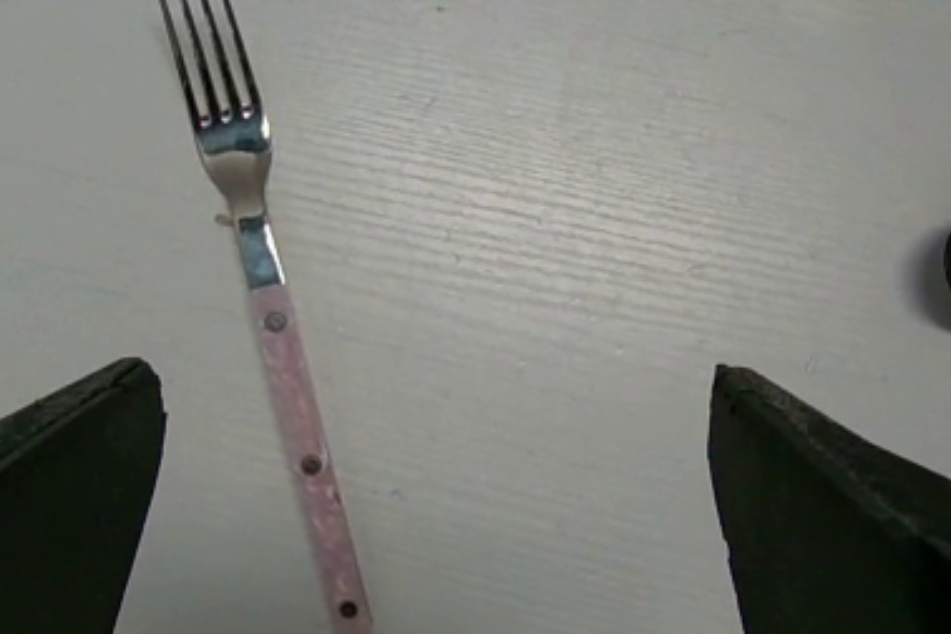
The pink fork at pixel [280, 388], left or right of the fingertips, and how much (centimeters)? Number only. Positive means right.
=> -5.4
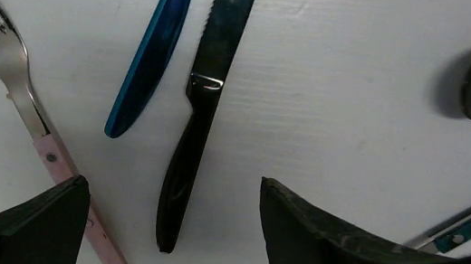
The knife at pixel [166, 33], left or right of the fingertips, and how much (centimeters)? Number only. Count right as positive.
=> -0.5
